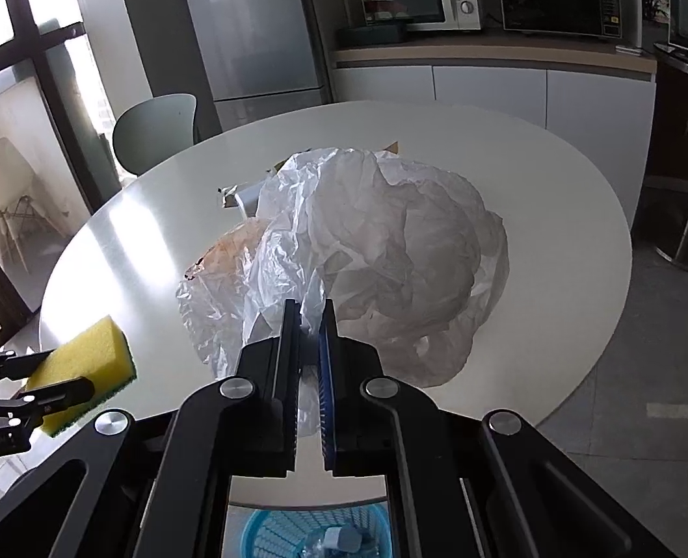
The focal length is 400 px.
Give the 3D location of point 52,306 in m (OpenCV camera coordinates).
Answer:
(-0.353, 0.048, 0.400)

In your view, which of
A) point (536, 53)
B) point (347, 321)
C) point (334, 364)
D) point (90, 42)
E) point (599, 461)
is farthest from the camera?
point (90, 42)

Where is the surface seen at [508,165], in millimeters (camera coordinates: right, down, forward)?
(223, -143, 489)

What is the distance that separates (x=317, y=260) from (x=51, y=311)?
43.3 centimetres

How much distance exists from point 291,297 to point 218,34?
1530 mm

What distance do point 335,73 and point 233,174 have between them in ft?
3.159

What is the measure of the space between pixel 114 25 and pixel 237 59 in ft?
1.979

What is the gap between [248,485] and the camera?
230 millimetres

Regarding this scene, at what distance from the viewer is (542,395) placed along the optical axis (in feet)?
0.809

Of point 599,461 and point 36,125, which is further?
point 36,125

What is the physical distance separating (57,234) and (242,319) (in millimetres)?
2504

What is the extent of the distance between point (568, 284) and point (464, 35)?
1.247 m

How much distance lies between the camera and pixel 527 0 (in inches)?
38.97

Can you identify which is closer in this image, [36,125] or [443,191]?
[443,191]

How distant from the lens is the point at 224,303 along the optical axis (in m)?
0.153

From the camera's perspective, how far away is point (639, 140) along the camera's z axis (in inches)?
39.08

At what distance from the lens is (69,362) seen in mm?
233

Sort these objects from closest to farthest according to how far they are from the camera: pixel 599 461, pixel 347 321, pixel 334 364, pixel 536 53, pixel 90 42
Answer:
pixel 334 364, pixel 347 321, pixel 599 461, pixel 536 53, pixel 90 42

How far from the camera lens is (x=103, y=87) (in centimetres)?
150.1

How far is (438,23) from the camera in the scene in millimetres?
1181

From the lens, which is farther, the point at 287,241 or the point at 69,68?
the point at 69,68

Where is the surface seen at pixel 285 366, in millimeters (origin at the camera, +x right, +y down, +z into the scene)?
(-14, 21, 95)

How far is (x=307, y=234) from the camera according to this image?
0.444 ft
